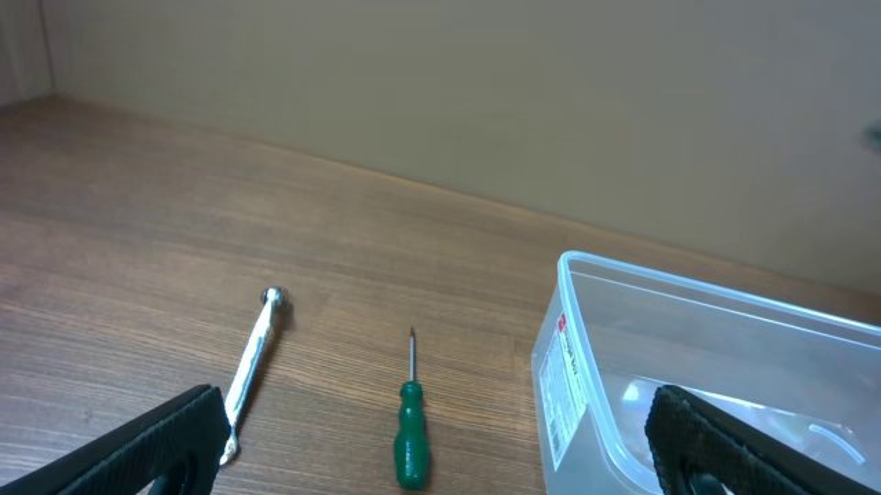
Q1. Would nudging the camera rightward bring the silver wrench @ [277, 296] closer to the middle of the view?
A1. no

Q2. To shift a zoomed-in viewing window from the silver wrench @ [277, 296] over to the thin metal shaft @ [410, 327], would the window move left or right?
A2. right

